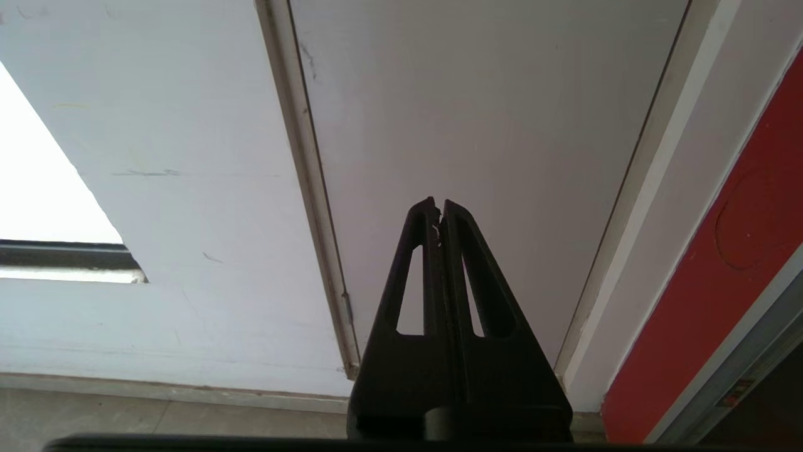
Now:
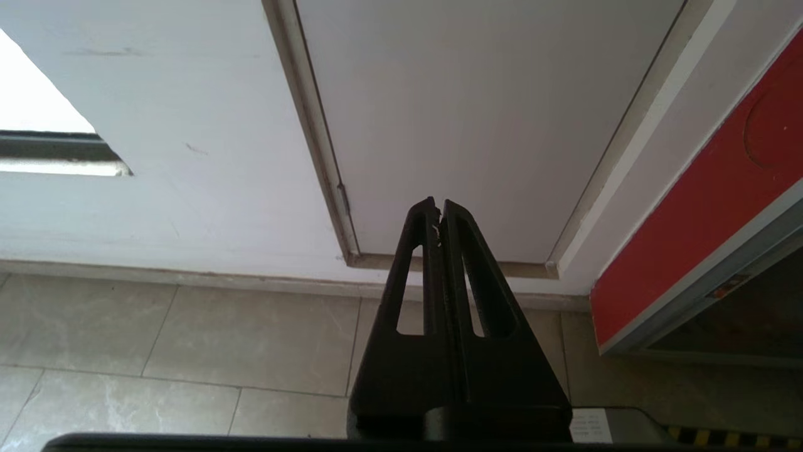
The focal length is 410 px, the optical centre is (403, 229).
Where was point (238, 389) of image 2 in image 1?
out of view
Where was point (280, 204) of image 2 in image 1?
[285, 312]
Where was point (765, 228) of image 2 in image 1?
[754, 328]
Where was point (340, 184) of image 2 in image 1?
[344, 293]
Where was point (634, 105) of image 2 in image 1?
[614, 218]
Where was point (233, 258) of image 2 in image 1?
[232, 370]
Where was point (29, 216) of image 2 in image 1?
[36, 324]
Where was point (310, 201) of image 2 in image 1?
[314, 309]
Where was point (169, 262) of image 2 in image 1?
[165, 374]
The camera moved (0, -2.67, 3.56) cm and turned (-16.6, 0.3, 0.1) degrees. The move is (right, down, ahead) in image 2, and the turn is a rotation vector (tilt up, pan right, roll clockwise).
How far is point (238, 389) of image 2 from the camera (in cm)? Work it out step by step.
Match in image 1: out of view, so can't triangulate
Estimated depth: about 110.4 cm
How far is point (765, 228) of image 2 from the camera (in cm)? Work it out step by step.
Match in image 1: (754, 328)
Lens distortion: small
With the camera's turn undone = (754, 328) rotated by (16.6, -0.3, -0.1) degrees = (741, 207)
Parallax in x = 741 - 765 = -24 px
Pixels from centre = 741 - 403 = 338 px
Depth = (focal length * move right - pixels from centre * move ahead) / parallax = (410 * 0 - 338 * 3.56) / (-24) = (0 - 1203.28) / (-24) = -1203.28 / (-24) = 50.1 cm
